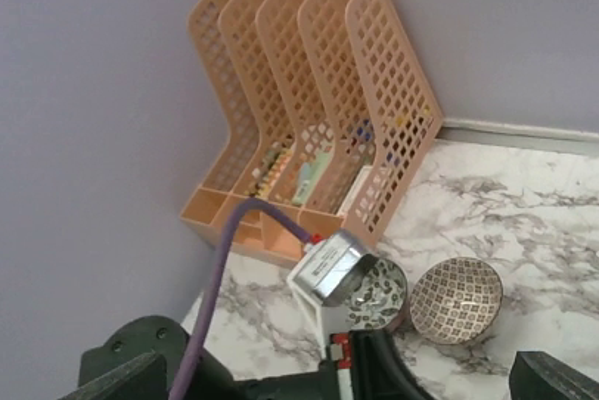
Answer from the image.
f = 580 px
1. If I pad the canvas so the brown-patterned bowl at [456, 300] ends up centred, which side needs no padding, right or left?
left
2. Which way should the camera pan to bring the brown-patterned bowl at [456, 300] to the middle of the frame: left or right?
right
